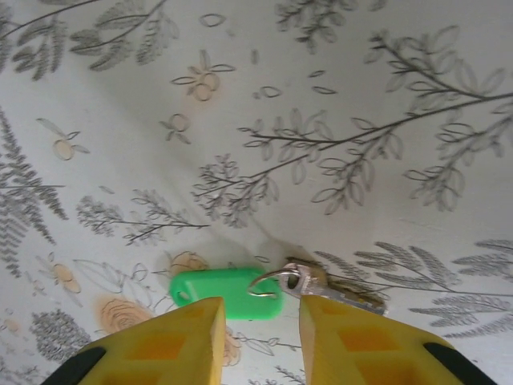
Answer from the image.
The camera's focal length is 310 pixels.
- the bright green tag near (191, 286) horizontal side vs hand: Left.
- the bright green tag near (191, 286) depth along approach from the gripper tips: 1 inch.
